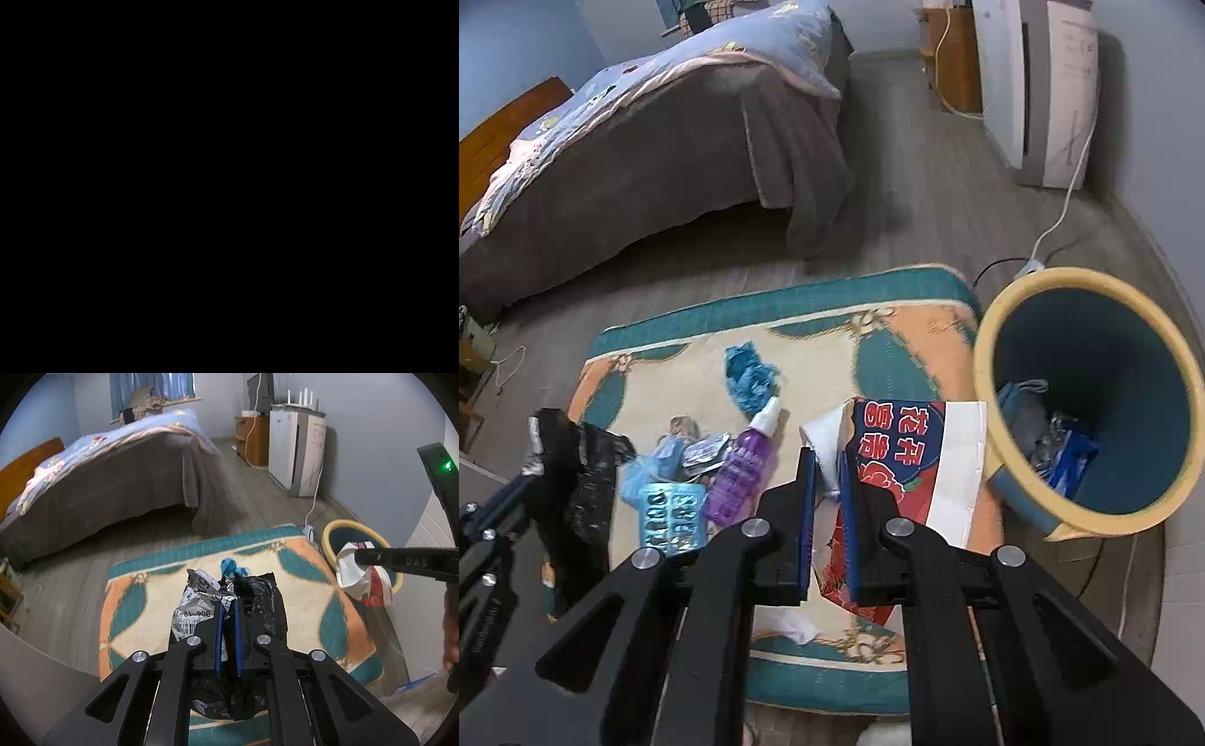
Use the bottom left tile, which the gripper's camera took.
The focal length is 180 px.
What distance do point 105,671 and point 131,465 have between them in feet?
2.42

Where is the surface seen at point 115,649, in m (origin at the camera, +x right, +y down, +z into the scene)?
(-0.217, 0.164, 0.254)

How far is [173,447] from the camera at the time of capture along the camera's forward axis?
56.1 centimetres

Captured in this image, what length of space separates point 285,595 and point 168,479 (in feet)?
2.09

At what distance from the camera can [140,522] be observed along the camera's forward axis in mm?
932

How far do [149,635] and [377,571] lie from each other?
0.37 m

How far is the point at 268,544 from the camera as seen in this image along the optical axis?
1.334 ft

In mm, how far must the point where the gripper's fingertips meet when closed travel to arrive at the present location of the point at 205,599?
19

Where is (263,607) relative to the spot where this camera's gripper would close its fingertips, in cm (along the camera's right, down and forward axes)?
(2.7, 0.1, 0.6)

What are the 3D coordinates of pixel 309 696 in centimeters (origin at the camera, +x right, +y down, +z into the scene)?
(3.3, 5.5, 5.2)

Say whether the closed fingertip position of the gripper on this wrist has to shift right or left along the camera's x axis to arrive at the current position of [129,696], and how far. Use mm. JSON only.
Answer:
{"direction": "left", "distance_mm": 34}

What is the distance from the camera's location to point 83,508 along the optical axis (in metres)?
0.64

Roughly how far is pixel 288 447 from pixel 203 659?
3.646 feet

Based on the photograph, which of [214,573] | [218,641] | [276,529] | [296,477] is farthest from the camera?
[296,477]

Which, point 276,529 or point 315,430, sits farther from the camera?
point 315,430

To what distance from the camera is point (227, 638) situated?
0.343 ft

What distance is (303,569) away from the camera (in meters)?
0.36

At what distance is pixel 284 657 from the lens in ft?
0.21

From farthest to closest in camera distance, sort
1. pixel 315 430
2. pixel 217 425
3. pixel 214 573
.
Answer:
pixel 217 425 → pixel 315 430 → pixel 214 573

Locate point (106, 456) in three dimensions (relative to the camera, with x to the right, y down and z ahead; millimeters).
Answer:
(-543, -466, 528)

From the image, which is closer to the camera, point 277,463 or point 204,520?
point 204,520

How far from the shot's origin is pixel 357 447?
59.3 centimetres

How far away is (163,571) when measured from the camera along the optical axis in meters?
0.37

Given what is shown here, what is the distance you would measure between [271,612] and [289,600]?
0.663ft

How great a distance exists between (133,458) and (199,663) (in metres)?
0.80

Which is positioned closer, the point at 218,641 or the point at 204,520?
the point at 218,641

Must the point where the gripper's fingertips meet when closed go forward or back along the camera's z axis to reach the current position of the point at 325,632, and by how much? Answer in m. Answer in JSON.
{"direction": "forward", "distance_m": 0.130}
